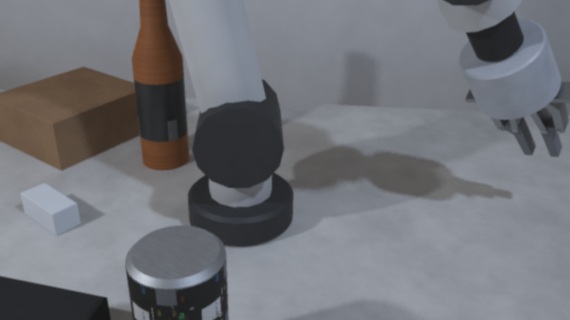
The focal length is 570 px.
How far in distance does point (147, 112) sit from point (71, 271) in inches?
8.57

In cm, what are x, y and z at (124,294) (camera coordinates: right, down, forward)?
(-14.5, 12.2, 52.0)

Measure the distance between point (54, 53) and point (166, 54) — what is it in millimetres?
504

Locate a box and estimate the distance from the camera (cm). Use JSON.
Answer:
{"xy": [66, 116], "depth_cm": 70.3}

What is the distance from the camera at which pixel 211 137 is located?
53.2 cm

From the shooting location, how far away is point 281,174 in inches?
28.27

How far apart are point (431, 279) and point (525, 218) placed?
167 millimetres

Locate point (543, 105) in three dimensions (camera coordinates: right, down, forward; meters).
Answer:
(0.235, -0.049, 0.521)

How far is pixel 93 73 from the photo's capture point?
2.745 ft

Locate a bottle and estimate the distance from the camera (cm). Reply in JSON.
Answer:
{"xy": [158, 82], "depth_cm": 66.5}

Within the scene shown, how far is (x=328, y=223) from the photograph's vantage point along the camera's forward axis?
0.625 meters

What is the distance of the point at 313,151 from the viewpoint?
0.774 metres

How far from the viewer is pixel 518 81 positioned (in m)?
0.499

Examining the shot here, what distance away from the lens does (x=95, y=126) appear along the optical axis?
29.07 inches

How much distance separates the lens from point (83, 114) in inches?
28.20
